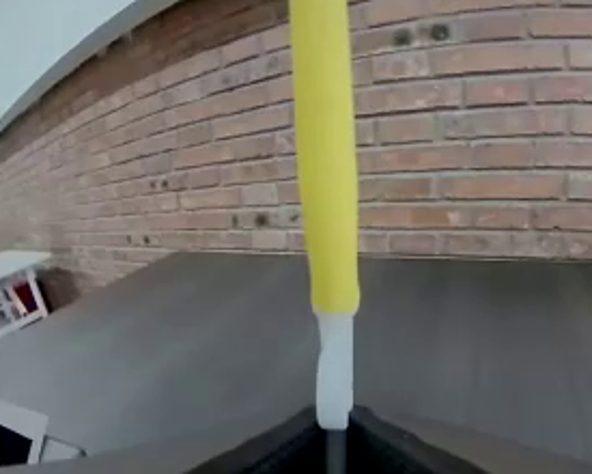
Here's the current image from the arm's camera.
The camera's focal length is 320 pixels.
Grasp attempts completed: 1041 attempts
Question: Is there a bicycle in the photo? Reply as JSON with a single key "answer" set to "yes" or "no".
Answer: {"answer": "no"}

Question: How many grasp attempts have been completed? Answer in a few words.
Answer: 1041 attempts

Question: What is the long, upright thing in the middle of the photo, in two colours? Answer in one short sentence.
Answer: It is a rod-like object that is yellow on top with a whitish lower end.

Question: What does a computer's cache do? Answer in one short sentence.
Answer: A cache keeps recently or often used data close at hand so it can be reached faster.

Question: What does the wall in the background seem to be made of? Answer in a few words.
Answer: Reddish-brown bricks

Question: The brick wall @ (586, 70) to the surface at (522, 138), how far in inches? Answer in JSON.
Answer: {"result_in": 6.8}

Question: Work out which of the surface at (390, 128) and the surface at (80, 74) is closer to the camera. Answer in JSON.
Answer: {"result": "surface at (390, 128)"}

